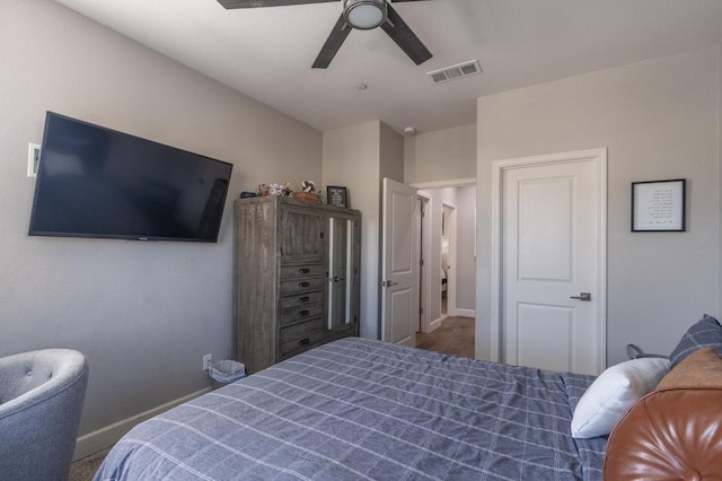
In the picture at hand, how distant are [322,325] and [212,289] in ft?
3.35

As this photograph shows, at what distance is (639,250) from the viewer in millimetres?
2486

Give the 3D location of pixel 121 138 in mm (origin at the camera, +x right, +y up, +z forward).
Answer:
(-1458, 621, 2020)

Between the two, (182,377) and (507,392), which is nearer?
(507,392)

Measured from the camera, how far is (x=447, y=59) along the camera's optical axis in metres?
2.48

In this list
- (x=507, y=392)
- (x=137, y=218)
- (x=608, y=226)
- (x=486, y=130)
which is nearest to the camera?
(x=507, y=392)

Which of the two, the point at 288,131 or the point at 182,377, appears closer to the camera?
the point at 182,377

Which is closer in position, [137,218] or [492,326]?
[137,218]

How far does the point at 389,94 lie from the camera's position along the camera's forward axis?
3059 mm

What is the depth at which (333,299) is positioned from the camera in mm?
3359

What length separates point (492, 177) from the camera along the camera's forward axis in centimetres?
306

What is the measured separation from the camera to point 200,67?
8.64 feet

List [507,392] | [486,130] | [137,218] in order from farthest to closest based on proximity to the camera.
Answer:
[486,130]
[137,218]
[507,392]

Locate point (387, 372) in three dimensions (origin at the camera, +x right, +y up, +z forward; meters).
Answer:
(0.13, -0.66, 1.66)

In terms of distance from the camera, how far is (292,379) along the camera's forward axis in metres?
1.52

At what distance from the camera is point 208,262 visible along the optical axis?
9.18ft

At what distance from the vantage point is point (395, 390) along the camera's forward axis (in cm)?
144

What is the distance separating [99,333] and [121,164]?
1082 mm

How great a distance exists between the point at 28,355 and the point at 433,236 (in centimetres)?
490

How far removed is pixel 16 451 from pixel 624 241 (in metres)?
3.57

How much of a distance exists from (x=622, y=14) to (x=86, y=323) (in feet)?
12.3

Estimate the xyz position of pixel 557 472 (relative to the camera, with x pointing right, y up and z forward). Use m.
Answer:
(0.54, -0.64, 0.92)

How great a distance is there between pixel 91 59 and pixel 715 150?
4.18 meters
